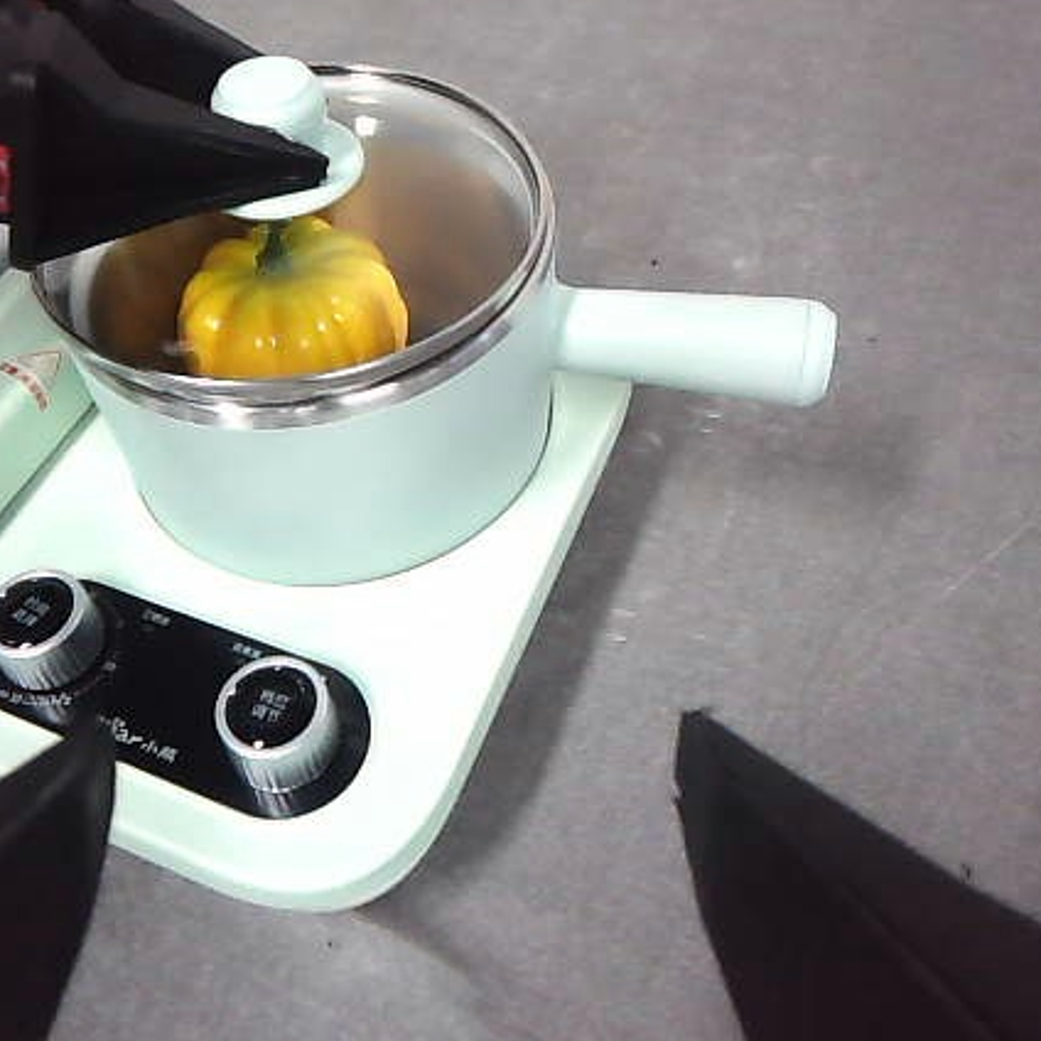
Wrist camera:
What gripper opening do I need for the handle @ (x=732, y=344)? 2.7 centimetres
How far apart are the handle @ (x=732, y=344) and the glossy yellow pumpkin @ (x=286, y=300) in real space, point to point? 14.6 centimetres
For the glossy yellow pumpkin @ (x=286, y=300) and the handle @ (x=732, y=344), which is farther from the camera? the glossy yellow pumpkin
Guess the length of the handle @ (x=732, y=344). 7.7 centimetres
